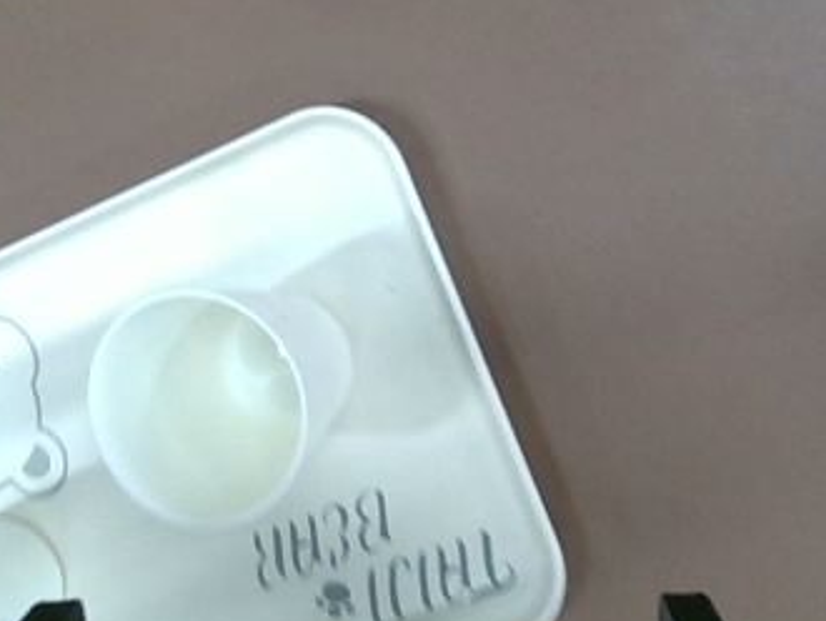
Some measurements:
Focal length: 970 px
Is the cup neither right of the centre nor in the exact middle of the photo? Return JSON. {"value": "yes"}
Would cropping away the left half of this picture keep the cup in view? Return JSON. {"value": "no"}
